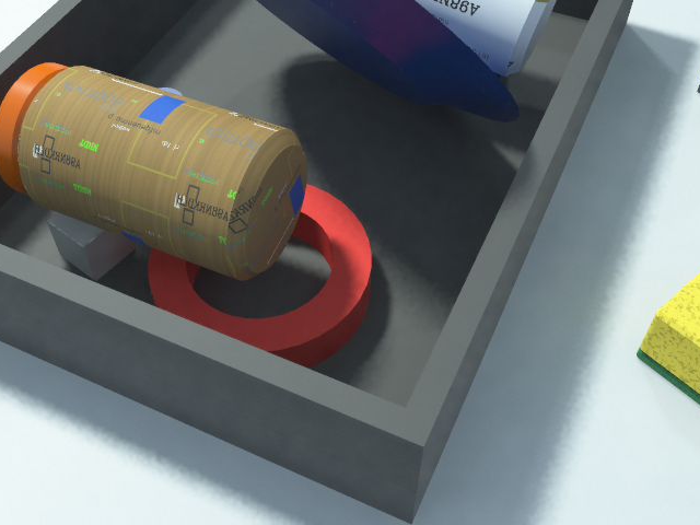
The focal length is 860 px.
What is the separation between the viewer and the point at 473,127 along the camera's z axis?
53.8 centimetres

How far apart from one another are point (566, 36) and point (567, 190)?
144 millimetres

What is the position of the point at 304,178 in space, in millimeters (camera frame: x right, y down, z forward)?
(-22, -41, 423)

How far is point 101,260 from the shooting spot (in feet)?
1.49

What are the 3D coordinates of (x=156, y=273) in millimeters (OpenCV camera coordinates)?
(-98, 6, 434)

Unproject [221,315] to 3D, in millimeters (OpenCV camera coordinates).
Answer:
(-63, 26, 418)

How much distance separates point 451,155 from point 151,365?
235mm

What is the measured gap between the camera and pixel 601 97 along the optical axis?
0.56 metres

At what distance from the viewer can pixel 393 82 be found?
47.4 cm

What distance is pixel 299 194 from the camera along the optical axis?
42.2 centimetres

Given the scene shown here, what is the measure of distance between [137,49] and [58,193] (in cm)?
20.0

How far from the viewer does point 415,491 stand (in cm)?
35.5

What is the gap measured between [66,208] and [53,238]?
76 mm

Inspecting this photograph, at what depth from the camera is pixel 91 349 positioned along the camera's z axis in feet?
1.29

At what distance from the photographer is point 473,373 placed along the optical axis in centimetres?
41.2

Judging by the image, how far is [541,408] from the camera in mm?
418

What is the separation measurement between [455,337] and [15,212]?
281mm
